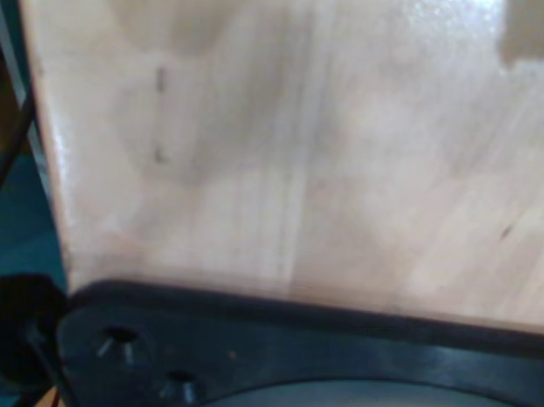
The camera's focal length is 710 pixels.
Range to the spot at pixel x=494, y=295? 0.134 m.
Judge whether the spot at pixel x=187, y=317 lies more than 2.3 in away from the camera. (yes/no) Yes.
